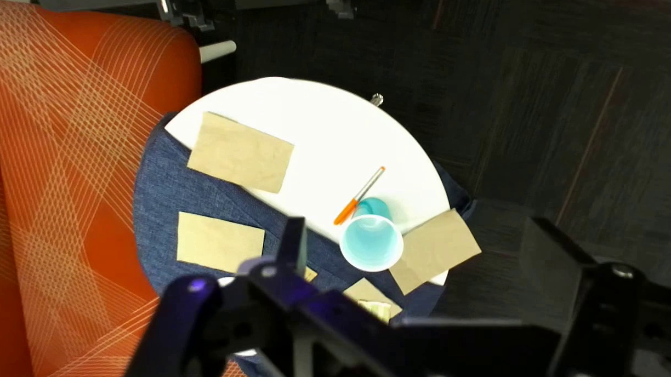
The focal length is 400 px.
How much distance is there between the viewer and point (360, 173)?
703mm

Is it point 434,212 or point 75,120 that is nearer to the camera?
point 434,212

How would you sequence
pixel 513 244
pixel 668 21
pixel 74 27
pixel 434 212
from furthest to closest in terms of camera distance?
1. pixel 513 244
2. pixel 668 21
3. pixel 74 27
4. pixel 434 212

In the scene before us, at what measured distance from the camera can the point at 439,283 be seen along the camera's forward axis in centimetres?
78.5

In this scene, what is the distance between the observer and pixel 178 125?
69.8cm

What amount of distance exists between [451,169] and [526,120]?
1.009 ft

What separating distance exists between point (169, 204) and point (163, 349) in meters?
0.719

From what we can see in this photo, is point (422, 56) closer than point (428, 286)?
No

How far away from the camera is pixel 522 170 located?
1.501m

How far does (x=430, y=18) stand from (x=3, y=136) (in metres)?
1.291

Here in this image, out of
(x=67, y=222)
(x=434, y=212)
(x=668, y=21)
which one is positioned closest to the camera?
(x=434, y=212)

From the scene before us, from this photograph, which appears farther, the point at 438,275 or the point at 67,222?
the point at 67,222

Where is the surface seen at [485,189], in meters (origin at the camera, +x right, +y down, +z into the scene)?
(0.577, 0.003, 1.540)

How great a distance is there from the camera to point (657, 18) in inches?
50.79

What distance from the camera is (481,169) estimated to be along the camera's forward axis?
1.514 metres

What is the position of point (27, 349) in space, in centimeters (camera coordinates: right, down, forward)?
(-95.9, 50.4, 126.5)

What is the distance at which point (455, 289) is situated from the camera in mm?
1706

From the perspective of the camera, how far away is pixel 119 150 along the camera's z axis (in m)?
1.026

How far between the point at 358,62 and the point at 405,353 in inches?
56.10

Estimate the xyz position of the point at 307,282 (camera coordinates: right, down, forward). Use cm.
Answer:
(-0.8, 2.6, 11.0)

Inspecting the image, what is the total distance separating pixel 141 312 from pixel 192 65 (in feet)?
2.395

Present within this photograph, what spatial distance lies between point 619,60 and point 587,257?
156.5 cm

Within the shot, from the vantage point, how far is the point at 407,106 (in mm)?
1457
